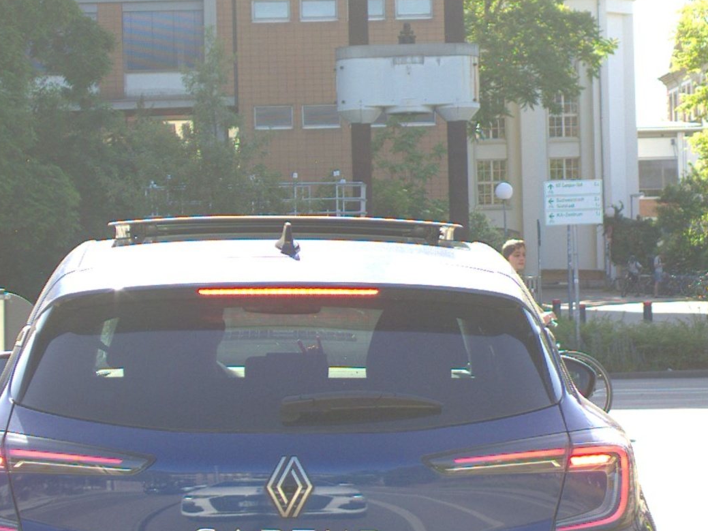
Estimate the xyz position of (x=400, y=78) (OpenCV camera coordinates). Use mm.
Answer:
(1145, -4601, 57921)

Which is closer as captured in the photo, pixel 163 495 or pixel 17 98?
pixel 163 495

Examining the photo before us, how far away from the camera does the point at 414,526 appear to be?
4899mm

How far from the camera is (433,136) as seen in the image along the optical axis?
6848cm

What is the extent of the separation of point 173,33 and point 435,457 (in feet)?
247

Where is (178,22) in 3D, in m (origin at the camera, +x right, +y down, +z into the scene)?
(-5.97, -8.22, 79.71)

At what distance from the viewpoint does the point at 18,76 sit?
176 ft

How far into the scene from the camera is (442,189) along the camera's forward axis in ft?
211

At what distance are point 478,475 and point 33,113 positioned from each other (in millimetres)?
48754

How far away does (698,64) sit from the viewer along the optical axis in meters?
78.9

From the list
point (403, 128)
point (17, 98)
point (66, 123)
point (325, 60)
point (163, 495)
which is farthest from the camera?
point (325, 60)

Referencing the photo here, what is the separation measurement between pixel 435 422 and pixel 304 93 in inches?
2946

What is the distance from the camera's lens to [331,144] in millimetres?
79580

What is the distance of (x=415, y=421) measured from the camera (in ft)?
16.1

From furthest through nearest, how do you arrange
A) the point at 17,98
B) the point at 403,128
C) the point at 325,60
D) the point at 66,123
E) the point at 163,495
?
the point at 325,60 → the point at 403,128 → the point at 66,123 → the point at 17,98 → the point at 163,495

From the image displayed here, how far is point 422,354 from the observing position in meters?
5.11

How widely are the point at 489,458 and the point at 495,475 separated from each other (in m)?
0.11

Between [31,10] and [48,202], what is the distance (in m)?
4.56

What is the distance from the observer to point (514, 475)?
484cm

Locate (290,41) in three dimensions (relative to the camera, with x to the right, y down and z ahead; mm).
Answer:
(-2168, -7566, 79538)

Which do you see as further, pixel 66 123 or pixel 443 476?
pixel 66 123

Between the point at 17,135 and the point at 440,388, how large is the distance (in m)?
48.3

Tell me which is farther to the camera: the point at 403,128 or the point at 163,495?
the point at 403,128
